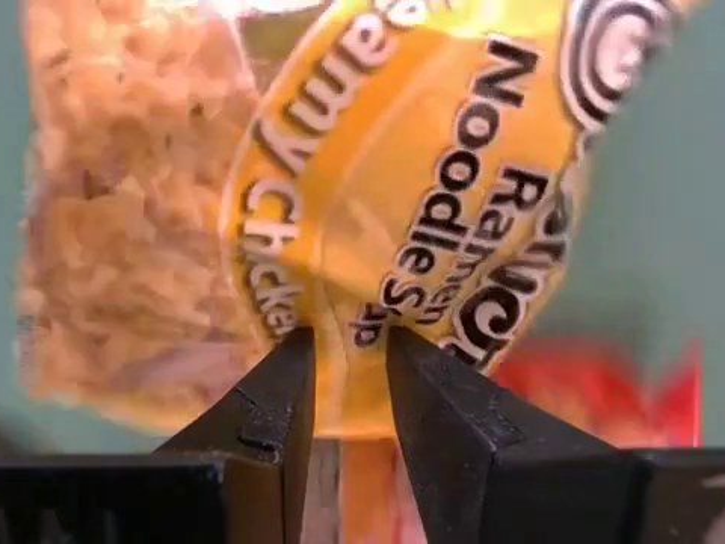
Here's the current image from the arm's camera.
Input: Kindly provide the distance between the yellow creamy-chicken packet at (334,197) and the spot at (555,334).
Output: 3.3 inches
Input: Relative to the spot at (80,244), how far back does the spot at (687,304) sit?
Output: 1.9 inches
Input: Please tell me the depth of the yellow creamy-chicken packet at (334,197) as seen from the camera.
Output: 3.6 inches
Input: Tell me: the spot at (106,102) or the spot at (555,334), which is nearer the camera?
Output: the spot at (106,102)
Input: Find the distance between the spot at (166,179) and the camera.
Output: 3.6 inches
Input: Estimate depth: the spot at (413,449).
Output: 3.7 inches
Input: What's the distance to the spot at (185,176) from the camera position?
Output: 3.6 inches
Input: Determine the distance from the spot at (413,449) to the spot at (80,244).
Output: 3.0 inches
